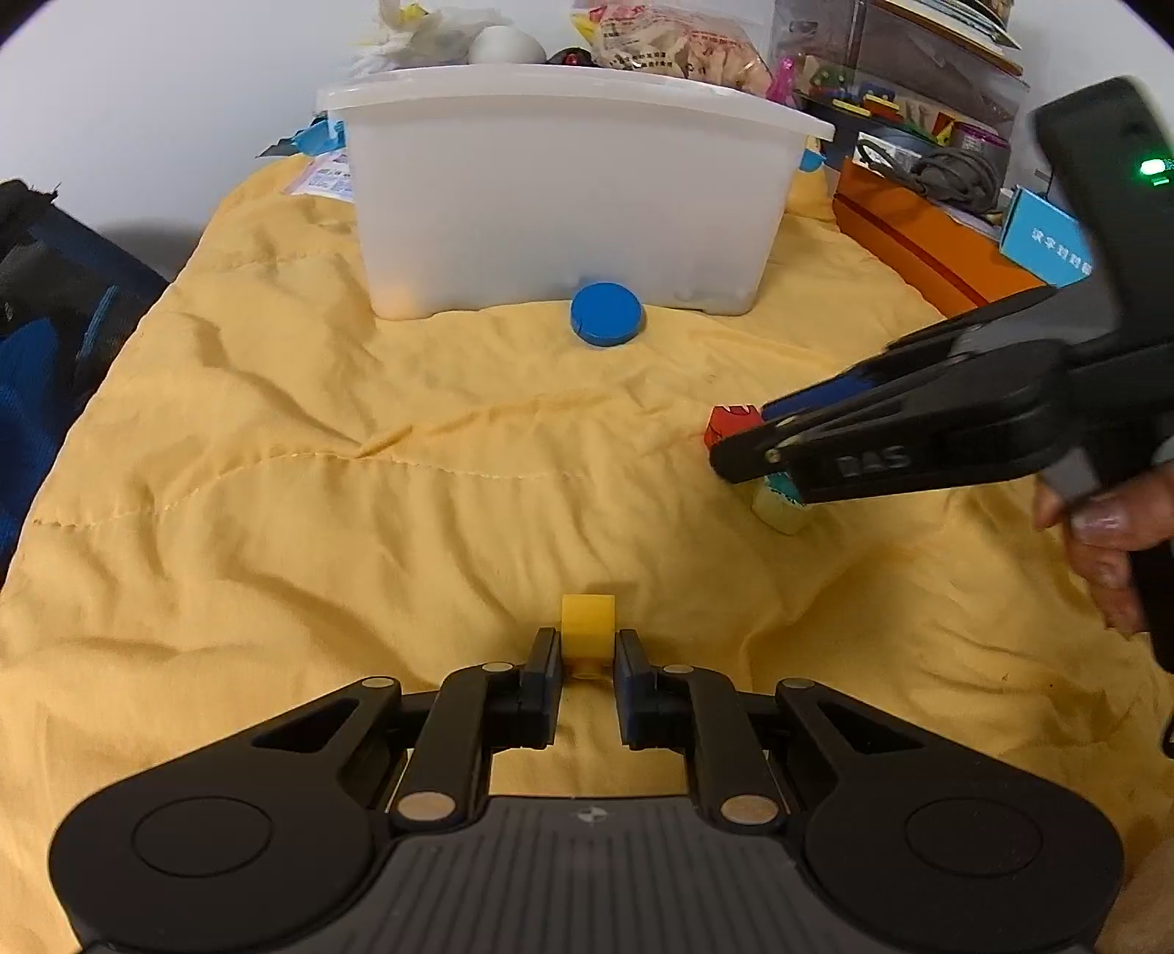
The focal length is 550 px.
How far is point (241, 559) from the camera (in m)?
0.166
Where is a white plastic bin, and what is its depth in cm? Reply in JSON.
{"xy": [566, 199], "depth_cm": 24.7}
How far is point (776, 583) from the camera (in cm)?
19.0
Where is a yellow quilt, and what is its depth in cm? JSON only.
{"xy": [294, 478], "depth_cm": 19.3}
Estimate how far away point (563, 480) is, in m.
0.212
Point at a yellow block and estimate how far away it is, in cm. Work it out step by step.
Location: (585, 624)
Opposite edges: (583, 679), (590, 593)
Size in the image = √((590 - 583)² + (679 - 593)²) = 86 px
True size ≈ 2.4 cm
Distance from the camera = focal length × true size / size in the image = 550 × 2.4 / 86 = 15.3 cm
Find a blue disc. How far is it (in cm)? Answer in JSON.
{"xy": [606, 314], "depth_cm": 28.1}
